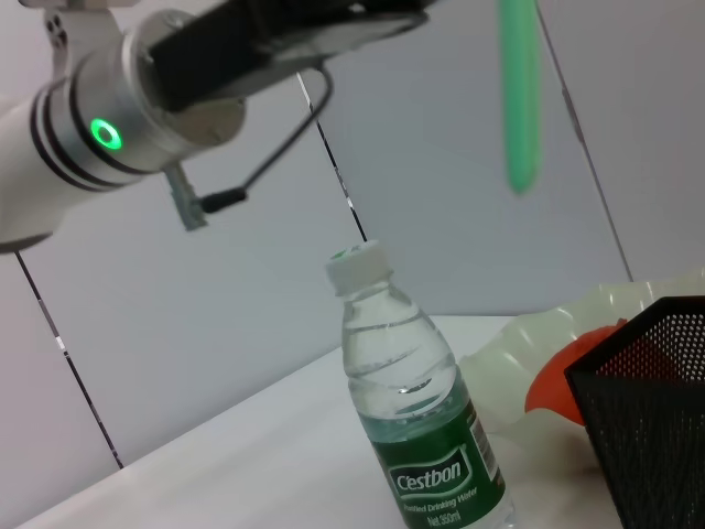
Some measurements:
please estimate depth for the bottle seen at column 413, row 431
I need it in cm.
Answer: 33.3 cm
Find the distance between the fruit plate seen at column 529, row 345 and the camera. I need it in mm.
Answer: 508 mm
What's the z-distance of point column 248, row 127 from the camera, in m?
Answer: 0.868 m
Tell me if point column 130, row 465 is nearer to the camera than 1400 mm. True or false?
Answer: True
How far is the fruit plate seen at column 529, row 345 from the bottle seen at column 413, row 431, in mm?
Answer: 204 mm
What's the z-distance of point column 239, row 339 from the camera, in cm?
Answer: 86.0 cm
